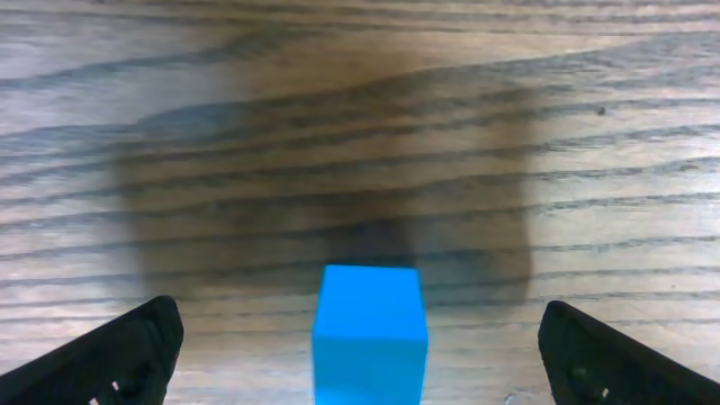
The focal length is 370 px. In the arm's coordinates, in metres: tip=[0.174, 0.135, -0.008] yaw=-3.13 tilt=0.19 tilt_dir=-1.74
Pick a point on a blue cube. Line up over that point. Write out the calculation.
Blue cube: at (369, 326)
Where the gripper would land: (362, 315)
Error right in the image: about 0.002 m
Error up in the image: about 0.008 m (as if seen from straight overhead; perspective puts the point's pixel below the landing spot)
Image right, in the arm's axes = (cos(yaw), sin(yaw)) = (cos(-3.13), sin(-3.13)) = (-1.000, -0.012)
Image up, in the arm's axes = (-sin(yaw), cos(yaw)) = (0.012, -1.000)
Move = error right * image right + error up * image up = 0.002 * (-1.000, -0.012) + 0.008 * (0.012, -1.000) = (-0.002, -0.008) m
New position = tip + move = (0.174, 0.135) + (-0.002, -0.008) = (0.172, 0.127) m
Distance to move = sqrt((-0.002)^2 + (-0.008)^2) = 0.008 m
Lined up before the move (within 0.02 m)? 0.008 < 0.02, so yes
